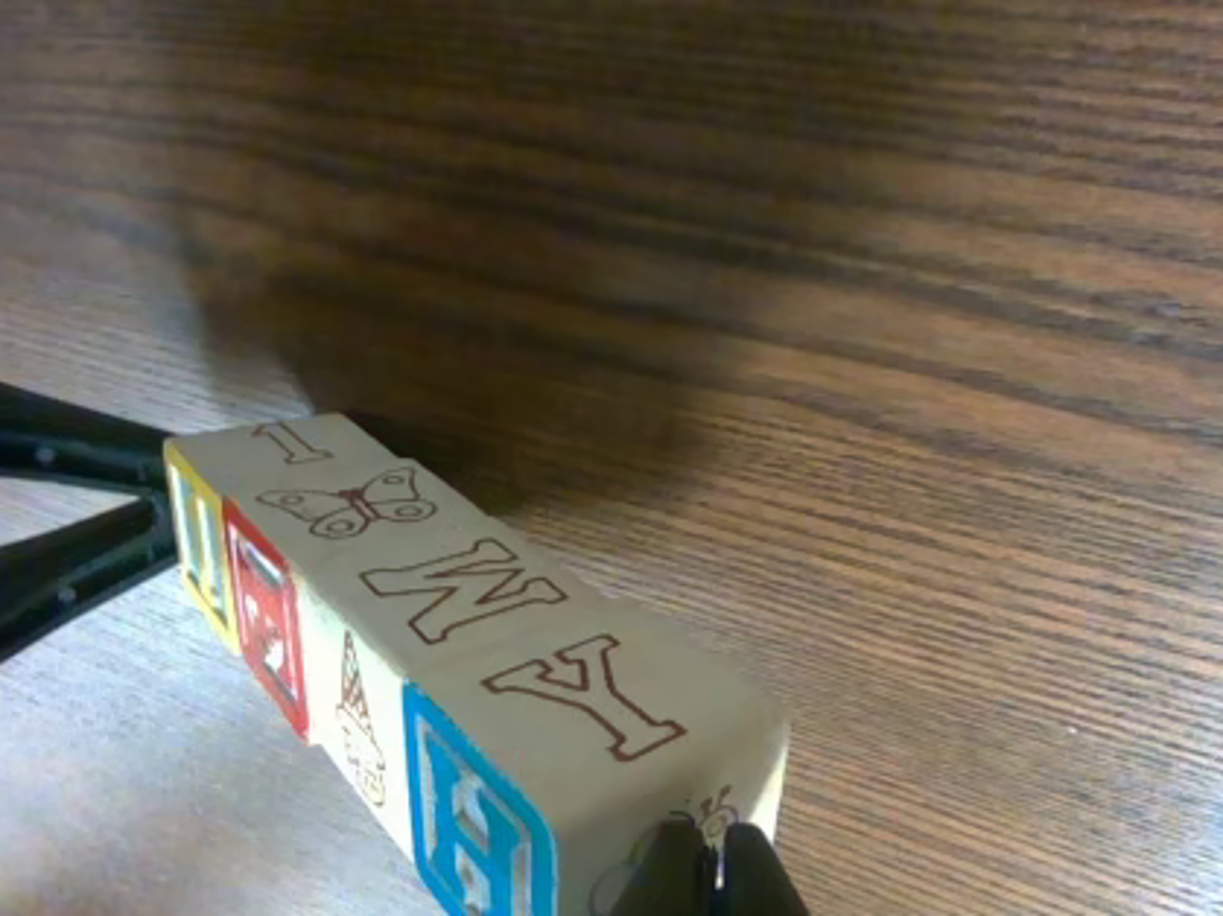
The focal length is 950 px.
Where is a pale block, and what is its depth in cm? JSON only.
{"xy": [591, 727], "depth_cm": 9.6}
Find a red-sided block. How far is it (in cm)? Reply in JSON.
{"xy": [261, 570], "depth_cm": 13.4}
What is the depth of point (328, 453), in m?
0.158
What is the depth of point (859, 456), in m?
0.139
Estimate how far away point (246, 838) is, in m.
0.252
